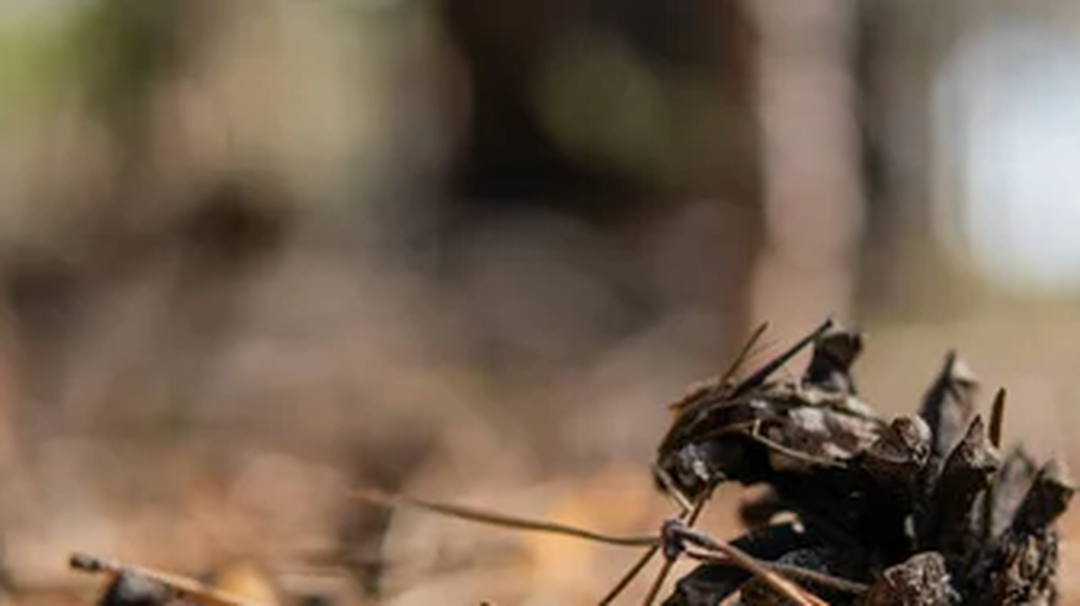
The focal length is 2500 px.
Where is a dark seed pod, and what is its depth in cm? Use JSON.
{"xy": [873, 521], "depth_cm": 26.2}
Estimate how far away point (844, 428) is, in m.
0.255
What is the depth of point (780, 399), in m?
0.253
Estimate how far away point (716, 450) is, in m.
0.252
